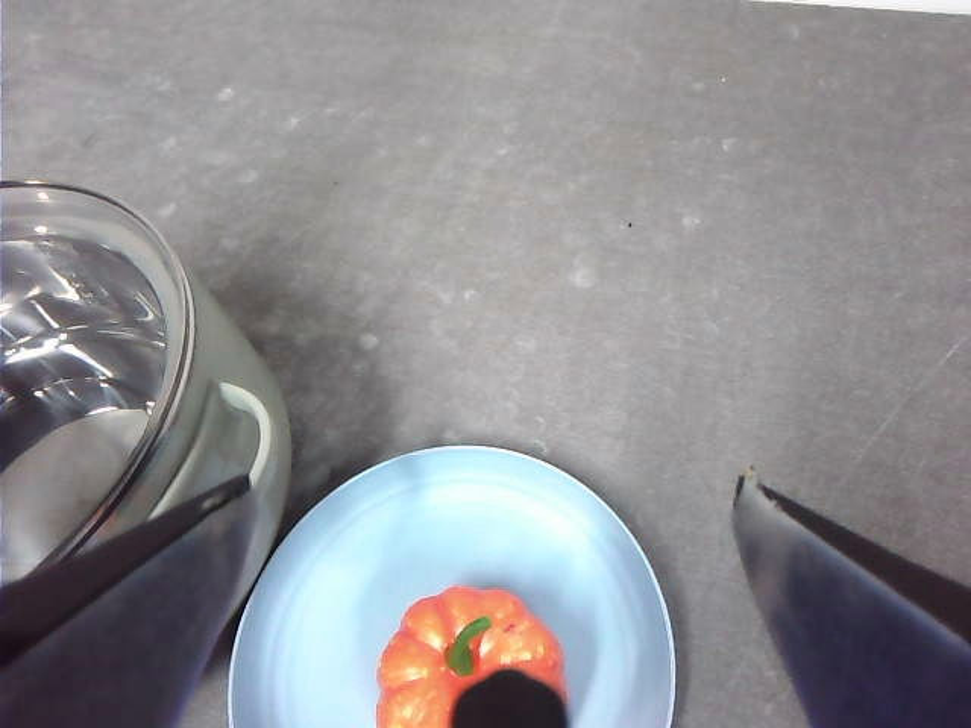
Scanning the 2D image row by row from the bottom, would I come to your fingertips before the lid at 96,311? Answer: Yes.
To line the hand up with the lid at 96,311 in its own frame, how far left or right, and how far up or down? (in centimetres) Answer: The gripper should go 21.7 centimetres left and 3.7 centimetres down.
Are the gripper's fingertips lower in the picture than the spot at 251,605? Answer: No.
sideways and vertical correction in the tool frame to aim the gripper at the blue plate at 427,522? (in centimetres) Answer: Go 3.7 centimetres left and 14.0 centimetres down.
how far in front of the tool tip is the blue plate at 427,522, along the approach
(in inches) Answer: Close to 7.7 inches.
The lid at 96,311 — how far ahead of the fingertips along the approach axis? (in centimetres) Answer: 24.3 centimetres more.
